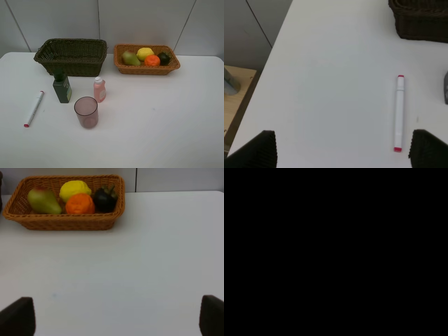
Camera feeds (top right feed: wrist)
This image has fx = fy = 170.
<question>Estimate the distance between the camera and the dark basket seen at x=420, y=21. Use a full sentence.</question>
<answer>The dark basket seen at x=420, y=21 lies at roughly 39.8 centimetres from the camera.</answer>
<question>how long is the marker seen at x=399, y=112
Use a full sentence.</question>
<answer>The longest side of the marker seen at x=399, y=112 is approximately 16.2 centimetres.</answer>
